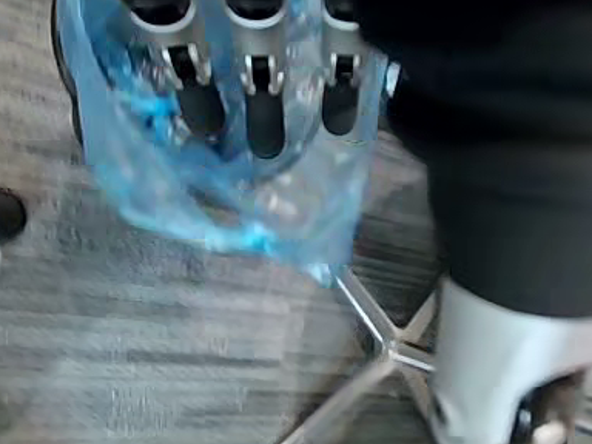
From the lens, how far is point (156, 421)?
58.6cm

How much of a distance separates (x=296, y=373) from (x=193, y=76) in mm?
581

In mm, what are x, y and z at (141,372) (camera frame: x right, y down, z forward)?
(-187, 183, 579)

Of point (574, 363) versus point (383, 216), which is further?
point (383, 216)

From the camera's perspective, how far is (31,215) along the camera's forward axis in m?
0.53

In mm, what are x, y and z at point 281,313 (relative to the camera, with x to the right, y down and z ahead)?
(-19, 130, 665)

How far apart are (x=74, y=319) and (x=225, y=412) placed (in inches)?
8.95

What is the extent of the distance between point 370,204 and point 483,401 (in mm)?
675

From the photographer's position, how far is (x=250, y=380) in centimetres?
64.3

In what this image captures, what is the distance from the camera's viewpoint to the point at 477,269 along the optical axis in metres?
0.06

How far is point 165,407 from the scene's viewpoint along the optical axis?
0.59 metres

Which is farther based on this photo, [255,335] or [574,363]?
[255,335]

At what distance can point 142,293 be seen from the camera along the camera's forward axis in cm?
58.1

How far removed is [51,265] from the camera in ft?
1.76

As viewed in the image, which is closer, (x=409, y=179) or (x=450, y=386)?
(x=450, y=386)

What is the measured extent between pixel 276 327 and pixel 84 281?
256mm

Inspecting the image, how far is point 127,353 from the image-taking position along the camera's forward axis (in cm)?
57.2
